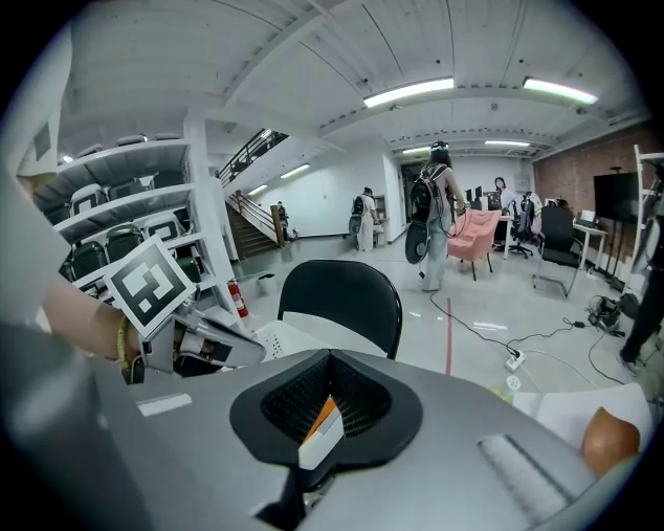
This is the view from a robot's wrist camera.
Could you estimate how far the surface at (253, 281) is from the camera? About 214 cm.
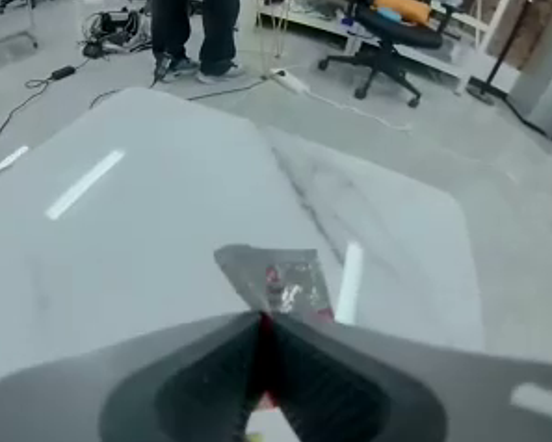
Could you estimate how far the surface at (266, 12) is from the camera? About 192 cm.
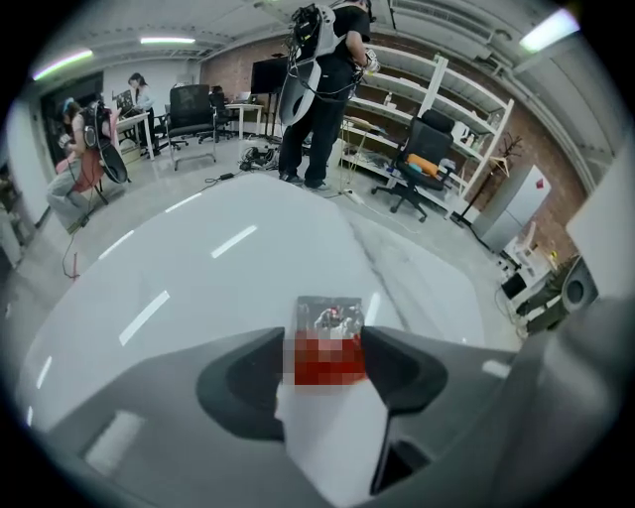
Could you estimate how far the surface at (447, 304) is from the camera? About 16 cm.
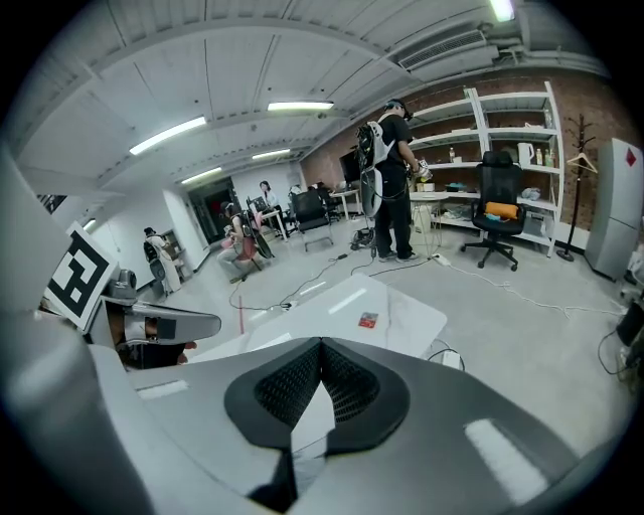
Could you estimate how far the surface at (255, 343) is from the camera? About 55 cm.
